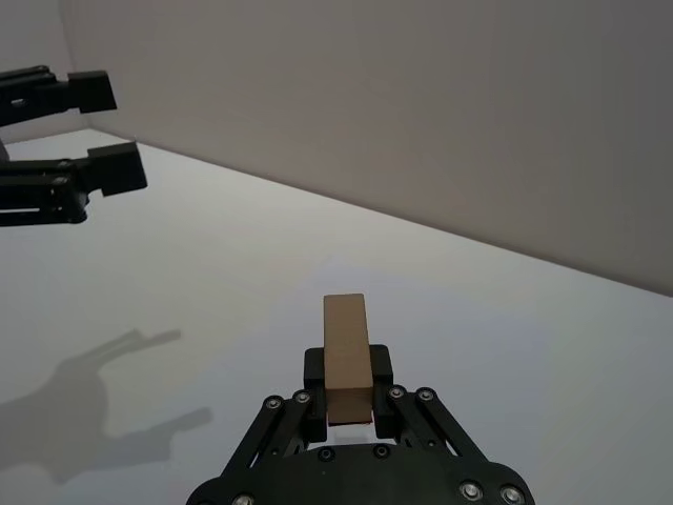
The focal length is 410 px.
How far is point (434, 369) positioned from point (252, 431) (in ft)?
0.686

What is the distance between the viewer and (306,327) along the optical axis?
0.341 m

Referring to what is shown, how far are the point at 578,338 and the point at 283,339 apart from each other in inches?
9.76

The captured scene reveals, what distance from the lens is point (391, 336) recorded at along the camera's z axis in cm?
33.9

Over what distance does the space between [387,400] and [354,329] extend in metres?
0.031

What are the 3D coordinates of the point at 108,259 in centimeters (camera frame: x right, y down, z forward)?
(-22.8, 0.7, 40.8)

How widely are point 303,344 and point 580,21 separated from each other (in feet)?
1.250

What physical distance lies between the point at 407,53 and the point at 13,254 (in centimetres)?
46.5

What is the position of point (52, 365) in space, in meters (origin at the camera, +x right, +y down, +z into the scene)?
(-0.212, 0.084, 0.302)

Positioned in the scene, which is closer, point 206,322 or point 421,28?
point 206,322

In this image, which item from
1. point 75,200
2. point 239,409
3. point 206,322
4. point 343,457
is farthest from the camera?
point 206,322

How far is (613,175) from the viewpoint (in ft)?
1.311

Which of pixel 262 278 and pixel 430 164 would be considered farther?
pixel 430 164

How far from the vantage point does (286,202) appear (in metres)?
0.531

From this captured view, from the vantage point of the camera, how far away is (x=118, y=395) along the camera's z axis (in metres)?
0.283

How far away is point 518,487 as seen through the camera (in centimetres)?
9.7

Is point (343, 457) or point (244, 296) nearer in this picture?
point (343, 457)

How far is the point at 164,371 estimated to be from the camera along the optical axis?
29.8 cm

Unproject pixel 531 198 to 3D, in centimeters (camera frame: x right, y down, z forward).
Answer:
(20.9, -5.9, 44.5)

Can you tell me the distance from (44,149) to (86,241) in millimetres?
405

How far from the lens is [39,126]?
2.475 feet

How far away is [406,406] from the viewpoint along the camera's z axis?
0.140m

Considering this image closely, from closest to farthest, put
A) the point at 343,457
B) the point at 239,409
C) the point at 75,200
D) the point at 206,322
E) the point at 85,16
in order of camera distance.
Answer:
the point at 343,457, the point at 75,200, the point at 239,409, the point at 206,322, the point at 85,16
